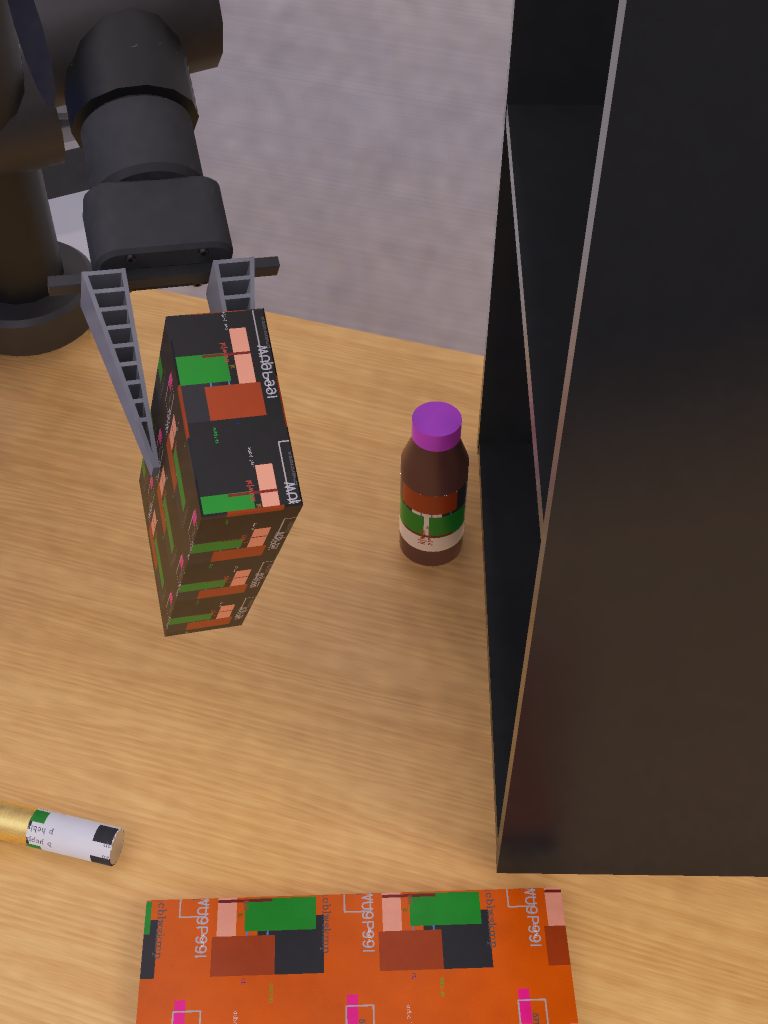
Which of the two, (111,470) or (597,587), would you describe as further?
(111,470)

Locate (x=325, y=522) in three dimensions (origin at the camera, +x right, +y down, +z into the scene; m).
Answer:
(-0.039, 0.007, 0.895)

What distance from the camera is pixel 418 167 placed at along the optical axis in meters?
1.29

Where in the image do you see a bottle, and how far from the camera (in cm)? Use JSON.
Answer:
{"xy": [433, 486], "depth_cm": 81.2}

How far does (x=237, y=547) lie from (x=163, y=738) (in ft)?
0.91

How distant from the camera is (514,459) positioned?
0.92m

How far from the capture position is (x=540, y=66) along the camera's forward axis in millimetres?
711

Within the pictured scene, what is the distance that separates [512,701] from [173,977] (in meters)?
0.25

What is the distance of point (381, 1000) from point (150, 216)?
39.9 centimetres

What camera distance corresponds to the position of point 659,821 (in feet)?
2.24

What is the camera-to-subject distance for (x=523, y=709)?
0.61 metres

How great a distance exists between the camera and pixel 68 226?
2.02 meters

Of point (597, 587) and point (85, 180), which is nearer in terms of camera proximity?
point (597, 587)

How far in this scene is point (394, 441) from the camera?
37.22 inches

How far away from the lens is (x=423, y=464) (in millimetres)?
806

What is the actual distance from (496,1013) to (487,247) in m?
0.85

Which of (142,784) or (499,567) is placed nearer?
(142,784)

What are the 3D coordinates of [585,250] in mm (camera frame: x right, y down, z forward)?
(63, -82, 419)
